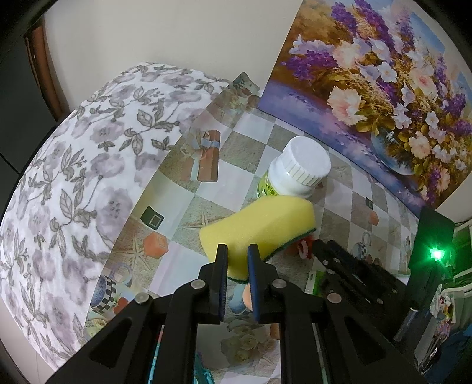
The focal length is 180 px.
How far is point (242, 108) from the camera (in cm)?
31.8
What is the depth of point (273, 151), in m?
0.290
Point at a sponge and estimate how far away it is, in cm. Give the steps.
Pixel: (274, 221)
Edges: (247, 206), (272, 255)
Span in pixels = √((272 - 247)² + (255 - 206)²) = 55 px
Actual span ≈ 4.4 cm
Depth = focal length × actual span / span in pixels = 180 × 4.4 / 55 = 14.4 cm
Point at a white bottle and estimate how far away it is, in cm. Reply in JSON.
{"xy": [294, 174], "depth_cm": 16.0}
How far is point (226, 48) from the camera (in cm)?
29.9
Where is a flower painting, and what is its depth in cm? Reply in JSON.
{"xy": [362, 75], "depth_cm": 19.6}
